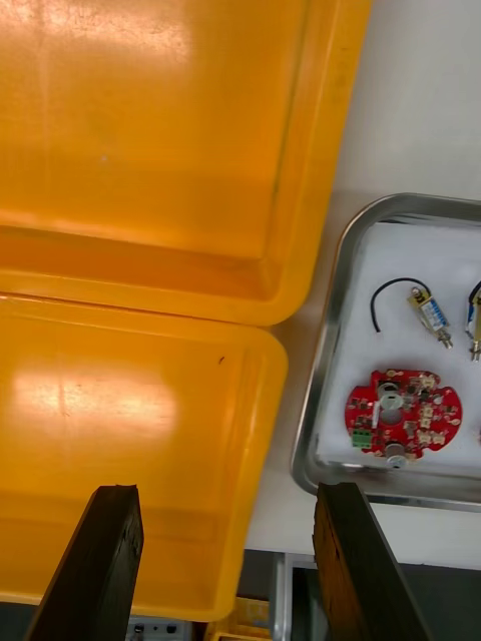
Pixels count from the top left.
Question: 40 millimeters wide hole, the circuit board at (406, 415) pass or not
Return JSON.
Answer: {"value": false}

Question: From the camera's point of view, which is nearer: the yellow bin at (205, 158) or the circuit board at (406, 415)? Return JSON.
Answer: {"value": "yellow bin"}

